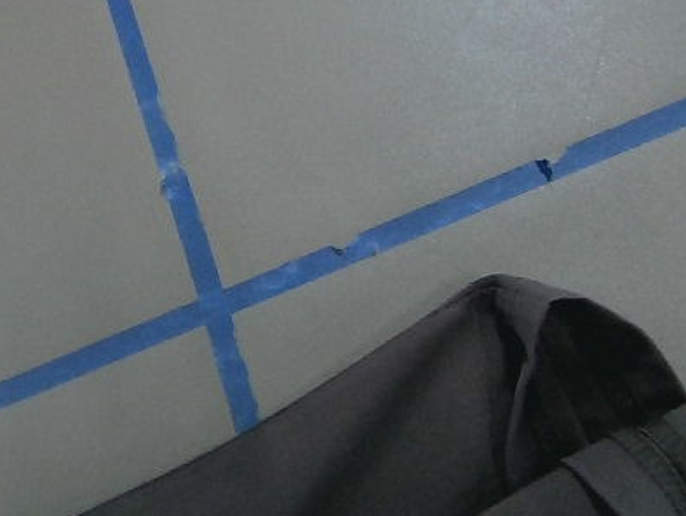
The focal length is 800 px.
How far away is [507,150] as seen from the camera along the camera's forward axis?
0.29 m

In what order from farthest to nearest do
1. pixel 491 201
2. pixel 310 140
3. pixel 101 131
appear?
pixel 101 131 → pixel 310 140 → pixel 491 201

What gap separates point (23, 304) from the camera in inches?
12.25

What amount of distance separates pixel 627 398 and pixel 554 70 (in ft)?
0.40

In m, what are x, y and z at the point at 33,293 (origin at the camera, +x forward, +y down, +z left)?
(0.312, 0.014, 0.119)

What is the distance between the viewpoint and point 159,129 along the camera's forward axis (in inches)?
12.73

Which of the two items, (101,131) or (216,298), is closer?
(216,298)

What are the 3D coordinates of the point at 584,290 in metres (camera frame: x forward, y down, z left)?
(0.266, 0.011, -0.080)

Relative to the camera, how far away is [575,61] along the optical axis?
0.963 feet

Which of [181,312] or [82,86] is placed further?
[82,86]

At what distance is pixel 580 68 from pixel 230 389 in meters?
0.17

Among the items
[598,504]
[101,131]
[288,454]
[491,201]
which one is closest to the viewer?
[598,504]

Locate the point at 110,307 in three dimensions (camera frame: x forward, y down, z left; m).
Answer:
(0.303, 0.019, 0.087)

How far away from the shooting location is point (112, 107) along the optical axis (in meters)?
0.33

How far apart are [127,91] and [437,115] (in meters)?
0.13

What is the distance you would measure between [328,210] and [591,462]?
0.417ft

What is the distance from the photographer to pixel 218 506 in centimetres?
26.4

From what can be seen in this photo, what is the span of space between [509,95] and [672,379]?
116 mm

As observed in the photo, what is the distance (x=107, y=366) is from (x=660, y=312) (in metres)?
0.19

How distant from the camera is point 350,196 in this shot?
0.970 ft

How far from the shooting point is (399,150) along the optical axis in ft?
0.98

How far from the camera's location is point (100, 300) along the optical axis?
305 mm

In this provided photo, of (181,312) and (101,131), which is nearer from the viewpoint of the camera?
(181,312)
